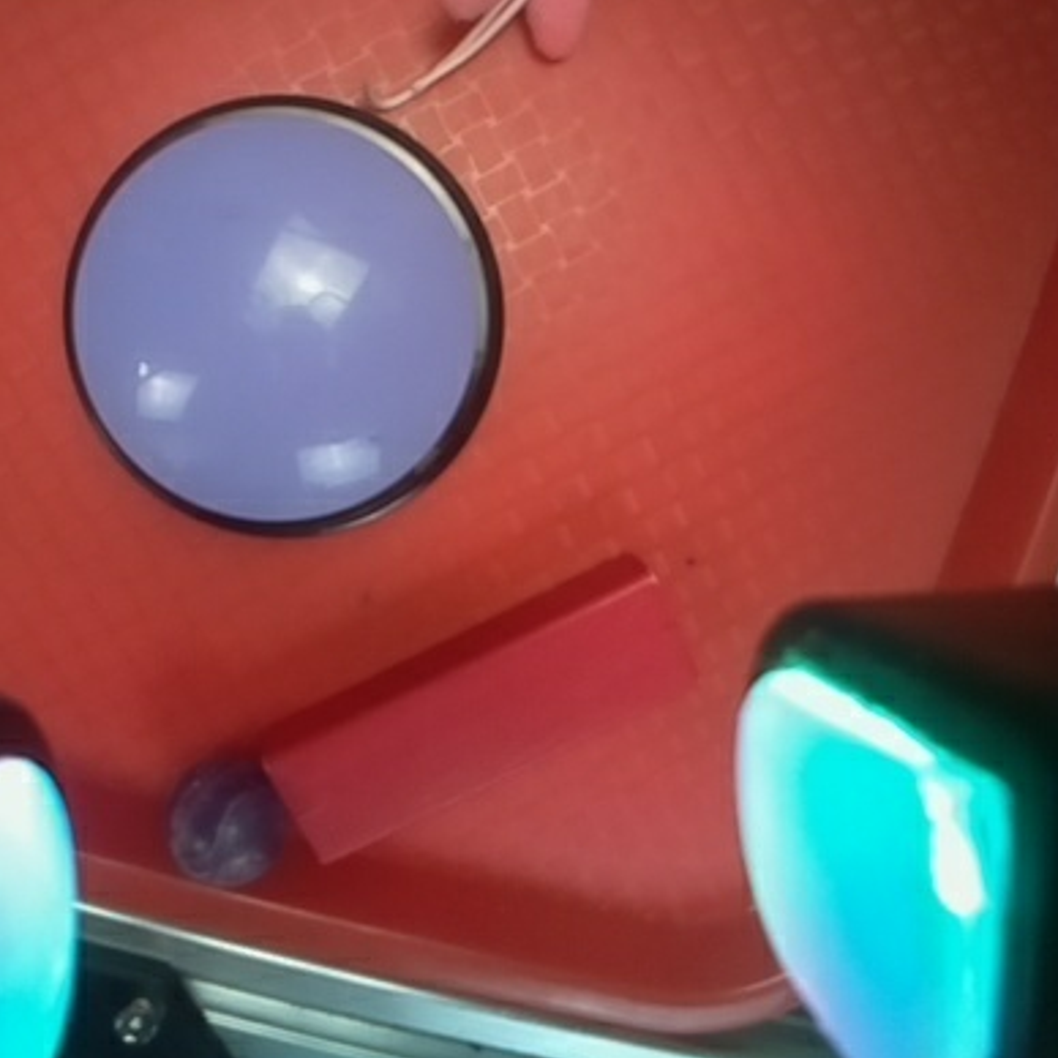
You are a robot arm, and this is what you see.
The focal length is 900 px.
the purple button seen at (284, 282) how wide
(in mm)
Maybe 73 mm.

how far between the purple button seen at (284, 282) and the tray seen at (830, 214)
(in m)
Straight line: 0.118 m.

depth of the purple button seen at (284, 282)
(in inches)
Close to 5.9 in.

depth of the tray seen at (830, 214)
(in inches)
The depth is 7.4 in.

